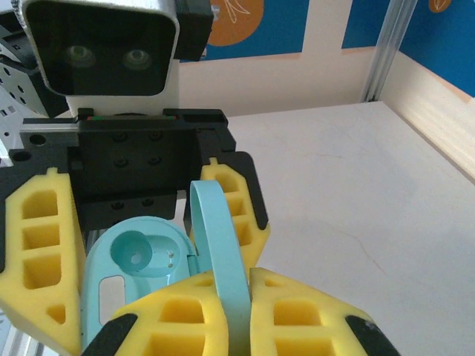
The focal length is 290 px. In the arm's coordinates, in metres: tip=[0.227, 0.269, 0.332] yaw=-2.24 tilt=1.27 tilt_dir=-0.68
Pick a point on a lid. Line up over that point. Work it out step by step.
Lid: pixel (219, 252)
Where the gripper would land: (240, 282)
Error right in the image ≈ -0.006 m
Error up in the image ≈ -0.004 m
Image right, in the arm's axes = (cos(yaw), sin(yaw)) = (cos(-2.24), sin(-2.24)) = (-0.620, -0.784)
Image up, in the arm's axes = (-sin(yaw), cos(yaw)) = (0.784, -0.620)
Move = error right × image right + error up × image up = -0.006 × (-0.620, -0.784) + (-0.004) × (0.784, -0.620) = (0.001, 0.007) m
Target = tip + move = (0.227, 0.269) + (0.001, 0.007) = (0.228, 0.276) m
Distance to move = √(0.001² + 0.007²) = 0.007 m
Lined up before moving (within 0.02 m)? 0.007 < 0.02, so yes
